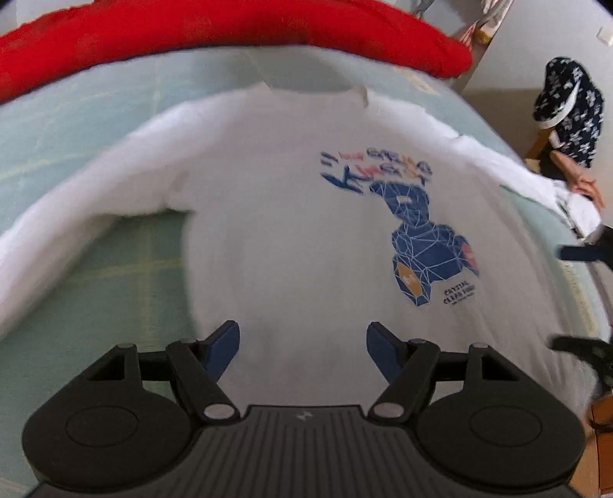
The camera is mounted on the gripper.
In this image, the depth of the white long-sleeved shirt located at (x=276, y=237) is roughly 22.3 cm.
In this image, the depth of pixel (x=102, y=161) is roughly 22.3 cm.
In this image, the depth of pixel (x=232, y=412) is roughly 6.0 cm.
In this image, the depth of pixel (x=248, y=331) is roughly 17.8 cm.
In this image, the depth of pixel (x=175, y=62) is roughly 39.4 cm.
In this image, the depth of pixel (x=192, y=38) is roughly 40.4 cm.
